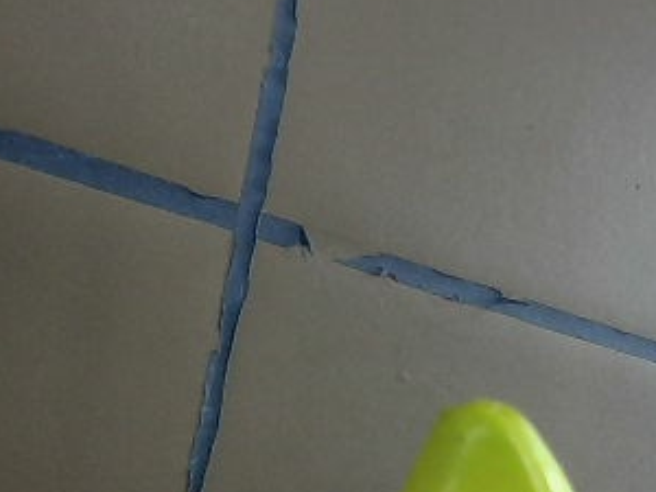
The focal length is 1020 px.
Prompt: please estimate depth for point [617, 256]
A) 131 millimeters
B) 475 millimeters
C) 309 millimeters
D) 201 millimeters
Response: B) 475 millimeters

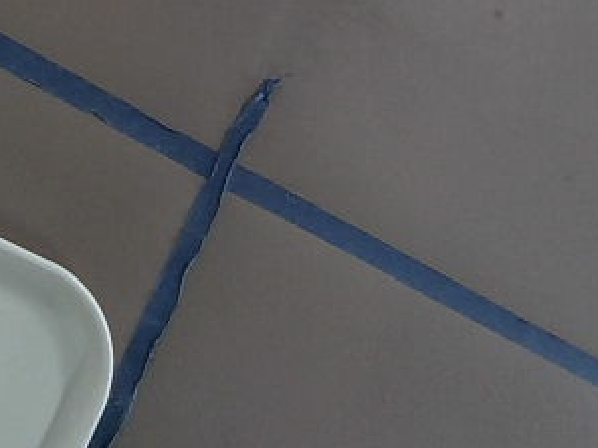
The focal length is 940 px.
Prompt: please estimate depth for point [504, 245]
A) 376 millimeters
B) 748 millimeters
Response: A) 376 millimeters

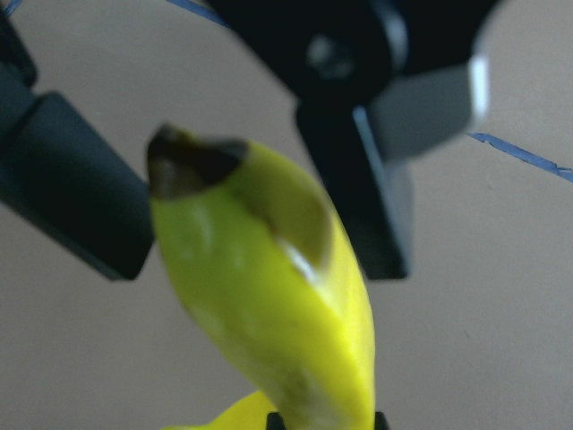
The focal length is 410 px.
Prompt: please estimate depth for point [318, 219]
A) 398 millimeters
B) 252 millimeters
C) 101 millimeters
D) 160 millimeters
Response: C) 101 millimeters

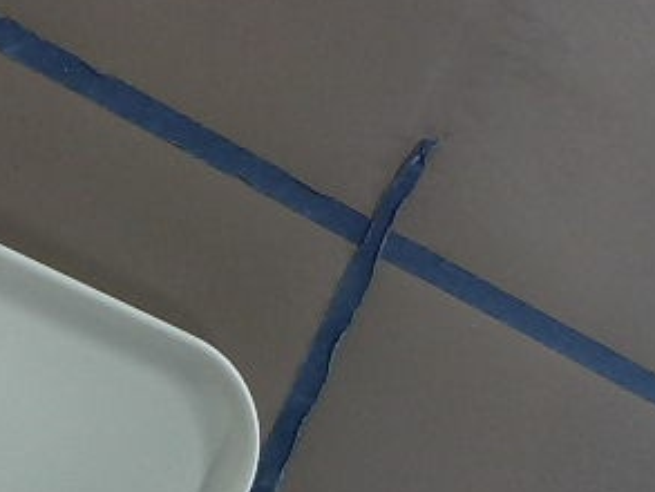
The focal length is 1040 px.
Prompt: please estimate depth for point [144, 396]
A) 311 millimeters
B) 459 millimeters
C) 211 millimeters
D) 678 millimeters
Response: A) 311 millimeters

